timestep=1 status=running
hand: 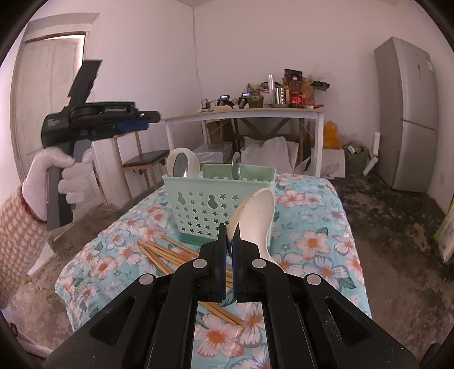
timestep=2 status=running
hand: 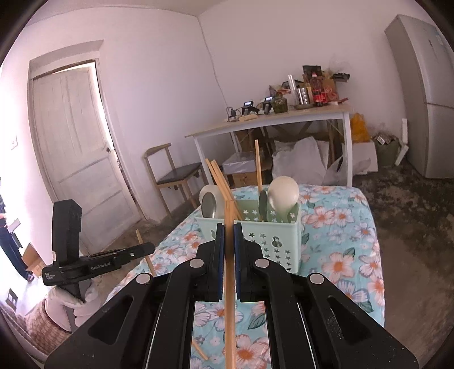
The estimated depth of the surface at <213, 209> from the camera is 32.6 centimetres.
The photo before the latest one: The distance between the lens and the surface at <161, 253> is 28.5 centimetres.
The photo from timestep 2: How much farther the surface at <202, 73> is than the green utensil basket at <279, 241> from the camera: 184.3 centimetres.
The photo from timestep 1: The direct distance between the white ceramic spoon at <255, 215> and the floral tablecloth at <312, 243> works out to 21.2 centimetres.
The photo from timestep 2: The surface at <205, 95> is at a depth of 216.6 centimetres.
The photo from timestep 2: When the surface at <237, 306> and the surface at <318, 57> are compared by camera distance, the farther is the surface at <318, 57>.
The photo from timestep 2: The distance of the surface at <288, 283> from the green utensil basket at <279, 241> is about 19.4 centimetres.
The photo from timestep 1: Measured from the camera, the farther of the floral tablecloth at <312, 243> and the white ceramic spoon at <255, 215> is the floral tablecloth.
